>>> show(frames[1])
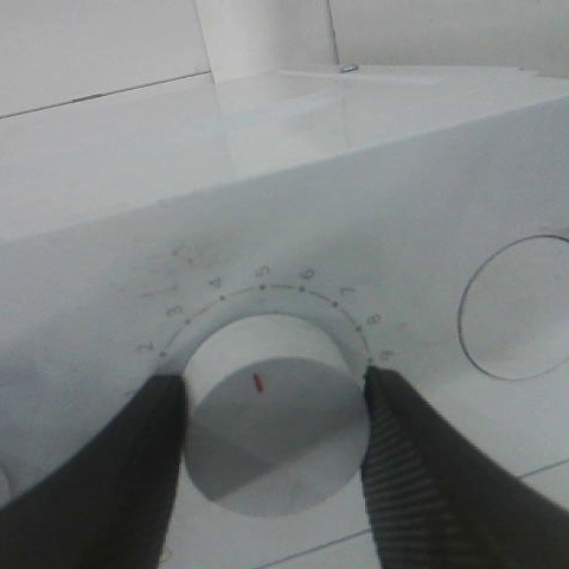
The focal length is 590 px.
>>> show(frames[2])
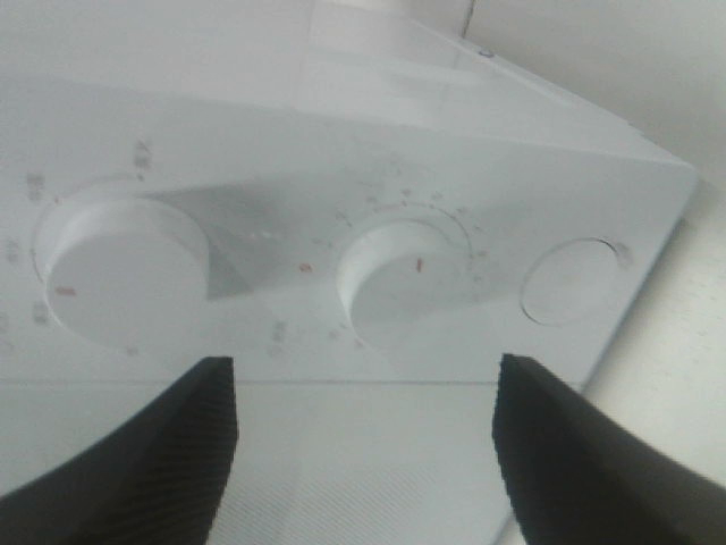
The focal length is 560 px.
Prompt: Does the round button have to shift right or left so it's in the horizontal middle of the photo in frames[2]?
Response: Right

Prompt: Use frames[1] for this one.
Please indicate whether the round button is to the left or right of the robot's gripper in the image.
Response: Right

